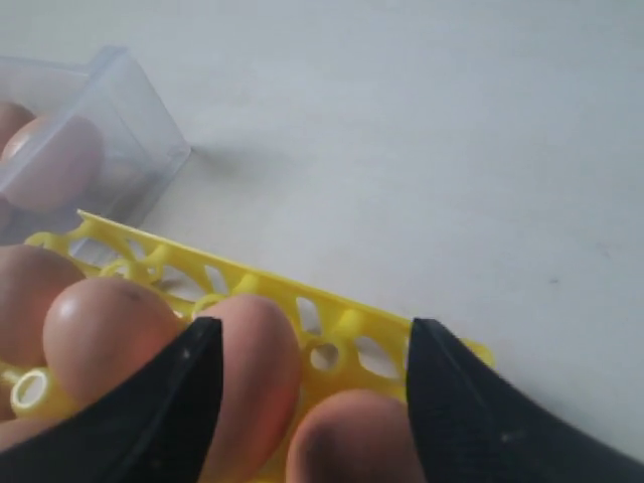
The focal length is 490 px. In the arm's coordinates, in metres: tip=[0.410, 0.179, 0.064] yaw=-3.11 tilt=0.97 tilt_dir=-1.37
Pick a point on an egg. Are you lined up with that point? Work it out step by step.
Egg: pixel (352, 437)
Spot straight below the gripper: (340, 385)
Offset right in the picture ≈ 0.004 m
Offset up in the picture ≈ -0.016 m
Picture right, in the arm's axes = (cos(yaw), sin(yaw)) = (cos(-3.11), sin(-3.11)) = (-1.000, -0.032)
Picture up, in the arm's axes = (-sin(yaw), cos(yaw)) = (0.032, -1.000)
Move = offset right · picture right + offset up · picture up = 0.004 · (-1.000, -0.032) + (-0.016) · (0.032, -1.000) = (-0.005, 0.016) m
Goal = tip + move = (0.410, 0.179) + (-0.005, 0.016) = (0.405, 0.195) m
Distance to move = √((-0.005)² + 0.016²) = 0.017 m
Lined up (within 0.02 m)? 0.017 < 0.02, so yes
